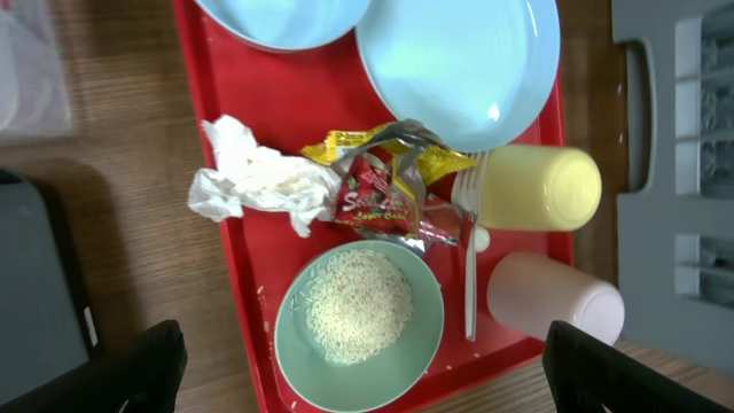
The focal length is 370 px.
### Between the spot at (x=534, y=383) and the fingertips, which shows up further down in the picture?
the spot at (x=534, y=383)

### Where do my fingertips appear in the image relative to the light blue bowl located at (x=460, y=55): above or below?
below

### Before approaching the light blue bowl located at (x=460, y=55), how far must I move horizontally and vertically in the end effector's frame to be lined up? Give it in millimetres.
right 76 mm / up 50 mm

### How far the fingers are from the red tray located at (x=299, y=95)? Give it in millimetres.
211 mm

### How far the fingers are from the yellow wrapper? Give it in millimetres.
190 mm

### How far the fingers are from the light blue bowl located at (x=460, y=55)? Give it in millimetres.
273 mm

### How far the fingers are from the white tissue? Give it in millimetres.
156 mm

